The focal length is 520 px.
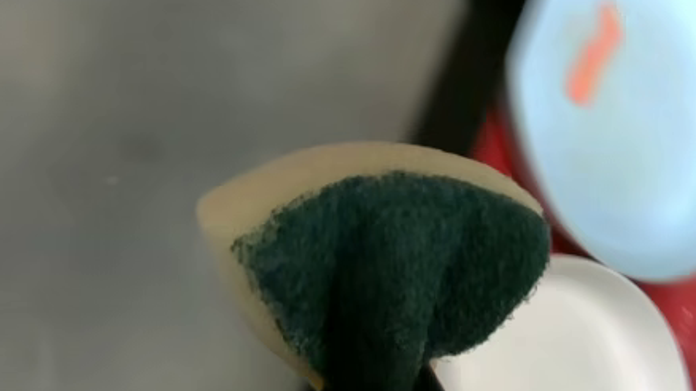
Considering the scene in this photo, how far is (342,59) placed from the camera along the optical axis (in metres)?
0.194

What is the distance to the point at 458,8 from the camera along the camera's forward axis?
214mm

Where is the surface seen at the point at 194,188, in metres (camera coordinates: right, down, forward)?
(-0.050, -0.002, 0.173)

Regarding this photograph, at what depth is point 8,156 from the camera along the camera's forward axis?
15.5cm

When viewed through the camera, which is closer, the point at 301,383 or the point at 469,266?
the point at 469,266

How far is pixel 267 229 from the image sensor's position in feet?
0.236

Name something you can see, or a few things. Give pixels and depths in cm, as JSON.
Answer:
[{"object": "sponge", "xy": [385, 263], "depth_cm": 7.4}]

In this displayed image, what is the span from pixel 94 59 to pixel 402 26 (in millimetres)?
110

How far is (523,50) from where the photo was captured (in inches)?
8.81

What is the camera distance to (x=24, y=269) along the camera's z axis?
0.155 meters

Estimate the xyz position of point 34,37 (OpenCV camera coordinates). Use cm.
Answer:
(-9.2, -4.6, 15.8)

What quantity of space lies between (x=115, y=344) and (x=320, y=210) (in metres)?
0.121

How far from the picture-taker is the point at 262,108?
0.183 metres

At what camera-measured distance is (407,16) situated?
205mm

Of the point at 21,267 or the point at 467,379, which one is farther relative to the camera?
the point at 467,379

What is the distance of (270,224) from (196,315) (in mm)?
113

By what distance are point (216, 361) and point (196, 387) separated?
0.010m

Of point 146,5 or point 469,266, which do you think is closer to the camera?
point 469,266
